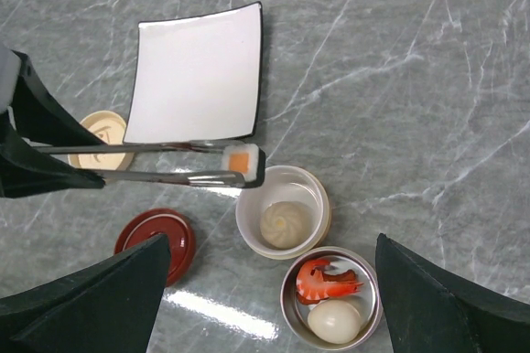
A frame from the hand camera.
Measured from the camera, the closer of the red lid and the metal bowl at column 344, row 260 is the metal bowl.
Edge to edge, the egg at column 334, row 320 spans 2in.
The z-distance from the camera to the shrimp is 16in.
